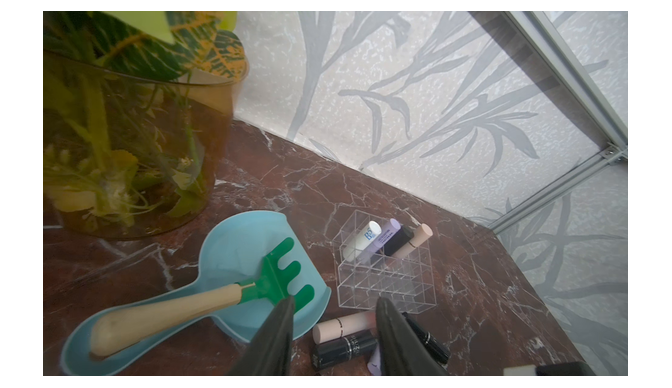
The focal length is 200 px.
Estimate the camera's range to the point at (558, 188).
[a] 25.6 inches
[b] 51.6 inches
[a] 25.6 inches

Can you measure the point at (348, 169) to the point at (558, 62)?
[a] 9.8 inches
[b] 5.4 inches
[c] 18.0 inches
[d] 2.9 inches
[c] 18.0 inches

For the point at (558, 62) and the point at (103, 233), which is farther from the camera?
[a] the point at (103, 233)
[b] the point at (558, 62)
[b] the point at (558, 62)

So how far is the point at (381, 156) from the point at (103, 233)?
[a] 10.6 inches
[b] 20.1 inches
[b] 20.1 inches

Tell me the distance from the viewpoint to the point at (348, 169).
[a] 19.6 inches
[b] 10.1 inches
[a] 19.6 inches

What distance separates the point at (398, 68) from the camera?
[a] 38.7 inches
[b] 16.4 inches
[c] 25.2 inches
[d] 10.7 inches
[b] 16.4 inches

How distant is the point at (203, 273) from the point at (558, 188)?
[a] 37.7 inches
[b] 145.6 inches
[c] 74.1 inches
[a] 37.7 inches

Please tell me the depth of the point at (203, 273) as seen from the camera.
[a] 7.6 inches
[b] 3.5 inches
[a] 7.6 inches

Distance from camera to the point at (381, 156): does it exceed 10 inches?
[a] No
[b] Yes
[b] Yes

